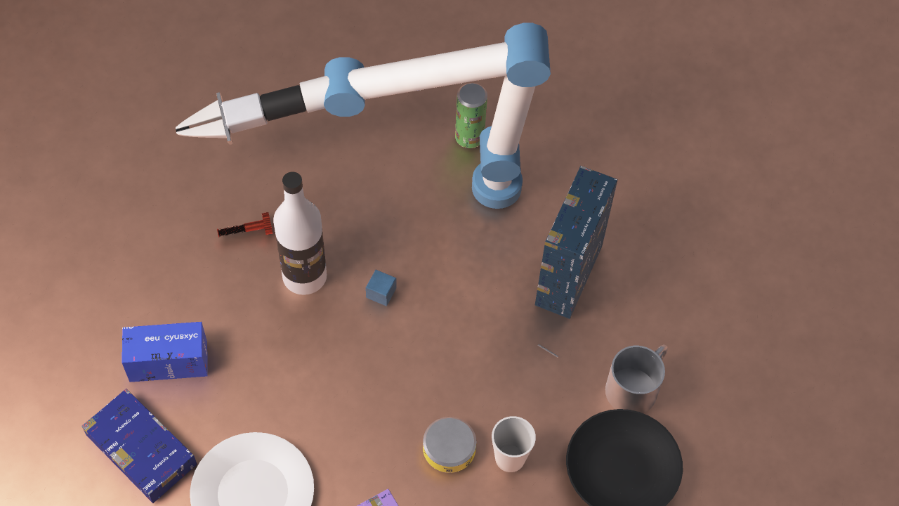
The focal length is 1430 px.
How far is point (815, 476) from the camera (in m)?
2.29
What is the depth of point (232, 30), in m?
2.71
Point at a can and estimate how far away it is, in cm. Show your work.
Position in the image: (449, 444)
Edges: (449, 417), (449, 472)
Size in pixels = 472 - 417 = 55 px
Actual size: about 9.0 cm
Depth = focal length * actual size / size in pixels = 1430 * 9.0 / 55 = 234.0 cm
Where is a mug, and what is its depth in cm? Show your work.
Position in the image: (635, 378)
Edges: (630, 409), (640, 345)
Size in pixels = sqrt((640 - 630)^2 + (409 - 345)^2) = 65 px
Actual size: about 10.5 cm
Depth = focal length * actual size / size in pixels = 1430 * 10.5 / 65 = 231.0 cm
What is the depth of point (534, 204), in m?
2.53
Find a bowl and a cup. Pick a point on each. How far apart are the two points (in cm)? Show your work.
Bowl: pixel (624, 460), depth: about 228.6 cm
Cup: pixel (512, 443), depth: about 228.9 cm
Gap in the image plane: about 18.1 cm
Depth gap = 228.9 - 228.6 = 0.3 cm
Distance = sqrt(gap in the image plane^2 + depth gap^2) = sqrt(18.1^2 + 0.3^2) = 18.1 cm
